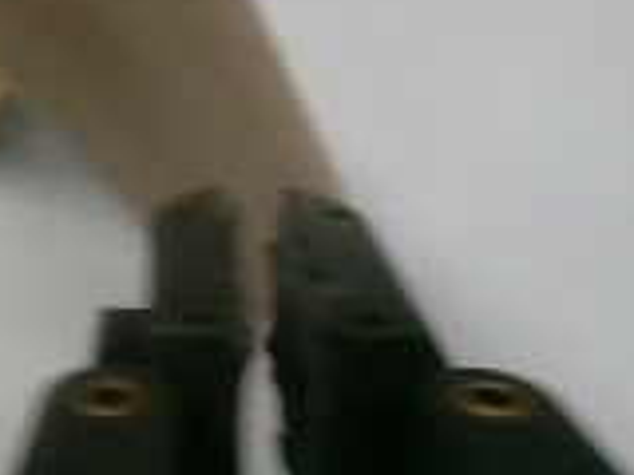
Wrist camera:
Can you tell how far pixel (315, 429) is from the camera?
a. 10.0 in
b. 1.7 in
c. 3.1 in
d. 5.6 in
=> c
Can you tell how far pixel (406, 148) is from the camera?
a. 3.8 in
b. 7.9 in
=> b
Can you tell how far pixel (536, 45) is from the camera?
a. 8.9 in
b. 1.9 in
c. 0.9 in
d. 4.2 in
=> a
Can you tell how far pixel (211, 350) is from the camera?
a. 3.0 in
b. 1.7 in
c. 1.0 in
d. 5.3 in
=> a
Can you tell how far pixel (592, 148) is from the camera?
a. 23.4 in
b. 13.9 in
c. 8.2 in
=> c
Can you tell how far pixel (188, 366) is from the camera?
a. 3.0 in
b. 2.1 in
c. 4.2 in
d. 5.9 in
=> a
